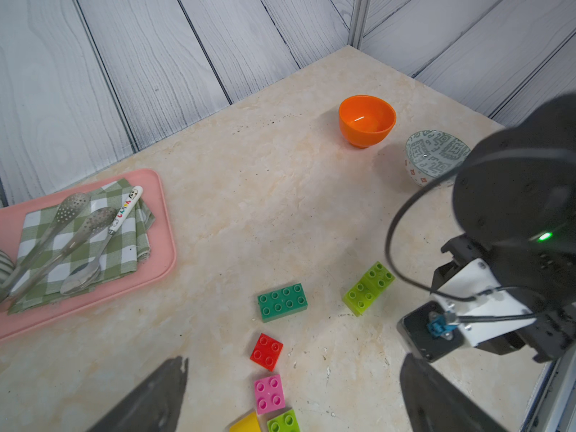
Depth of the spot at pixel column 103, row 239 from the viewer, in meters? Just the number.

0.358

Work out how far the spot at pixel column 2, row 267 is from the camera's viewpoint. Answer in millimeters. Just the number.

312

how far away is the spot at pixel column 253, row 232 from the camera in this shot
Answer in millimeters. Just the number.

390

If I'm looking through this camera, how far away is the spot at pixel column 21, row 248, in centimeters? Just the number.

34.5

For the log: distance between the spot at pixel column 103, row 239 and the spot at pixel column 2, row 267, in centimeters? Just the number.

11.3

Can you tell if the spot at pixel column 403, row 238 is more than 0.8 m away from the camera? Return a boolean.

False

